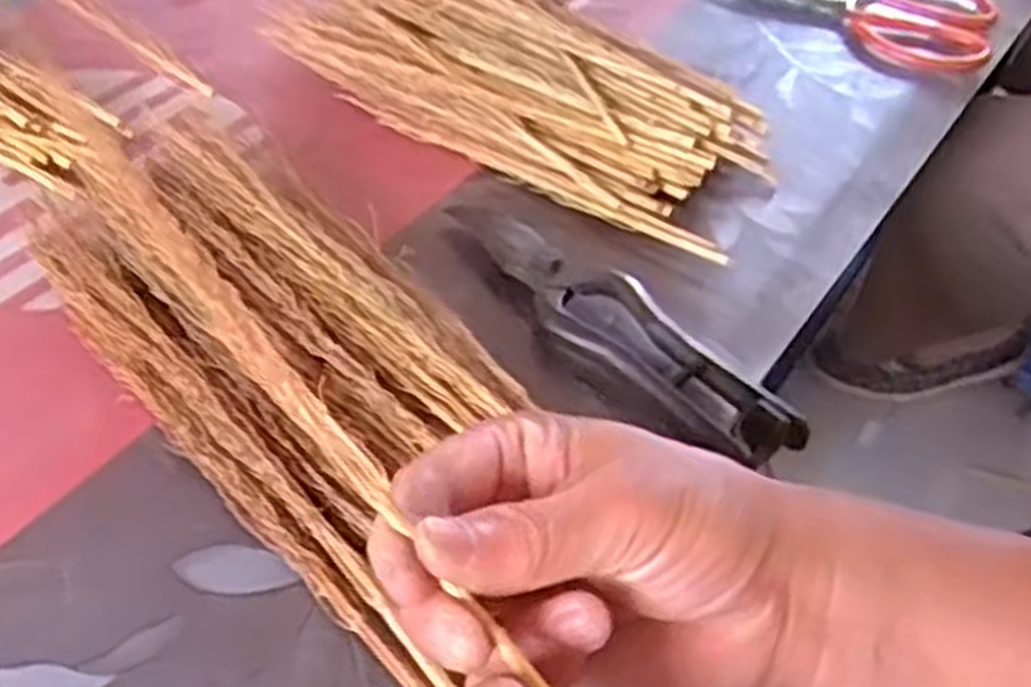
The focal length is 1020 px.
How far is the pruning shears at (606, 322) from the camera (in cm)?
44.2
